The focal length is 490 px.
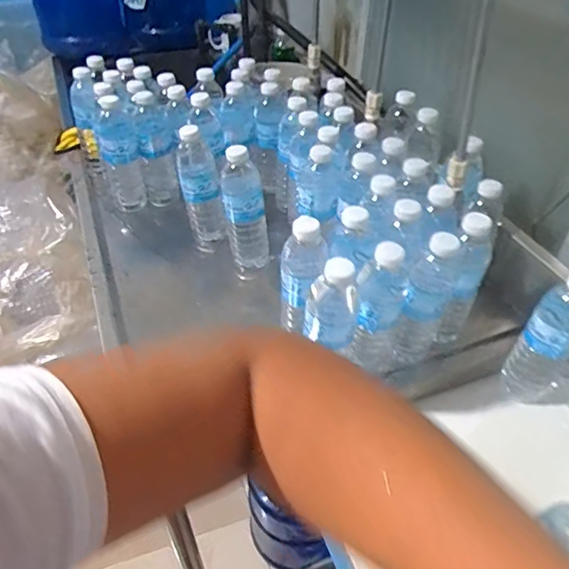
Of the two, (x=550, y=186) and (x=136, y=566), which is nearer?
(x=550, y=186)

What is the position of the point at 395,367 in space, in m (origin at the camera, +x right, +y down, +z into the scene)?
(0.151, 0.114, 0.672)

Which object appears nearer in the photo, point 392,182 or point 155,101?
point 392,182

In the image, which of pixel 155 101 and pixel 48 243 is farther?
pixel 48 243

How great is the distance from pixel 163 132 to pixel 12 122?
83.4cm

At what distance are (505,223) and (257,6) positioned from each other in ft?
3.26

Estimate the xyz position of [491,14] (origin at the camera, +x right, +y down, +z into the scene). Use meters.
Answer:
(0.351, -0.457, 0.856)

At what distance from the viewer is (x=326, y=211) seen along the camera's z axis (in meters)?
0.75

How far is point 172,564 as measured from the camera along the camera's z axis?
1204 mm

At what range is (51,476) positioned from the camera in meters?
0.17

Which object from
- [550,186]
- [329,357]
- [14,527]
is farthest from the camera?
[550,186]

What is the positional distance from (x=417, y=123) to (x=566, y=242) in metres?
0.28

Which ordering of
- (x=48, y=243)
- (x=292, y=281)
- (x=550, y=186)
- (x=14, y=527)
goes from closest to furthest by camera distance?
1. (x=14, y=527)
2. (x=292, y=281)
3. (x=550, y=186)
4. (x=48, y=243)

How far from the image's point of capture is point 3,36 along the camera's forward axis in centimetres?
158.1

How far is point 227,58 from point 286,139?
0.75 metres

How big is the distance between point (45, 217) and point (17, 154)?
569 millimetres

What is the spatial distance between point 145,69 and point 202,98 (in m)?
0.17

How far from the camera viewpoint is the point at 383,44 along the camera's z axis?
107.4 cm

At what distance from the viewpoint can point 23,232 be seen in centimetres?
123.8

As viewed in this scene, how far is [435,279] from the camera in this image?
58.6cm

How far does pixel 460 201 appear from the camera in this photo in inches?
28.27

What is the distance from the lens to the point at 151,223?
3.231 feet

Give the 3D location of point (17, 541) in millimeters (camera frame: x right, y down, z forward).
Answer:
(-85, 82, 154)
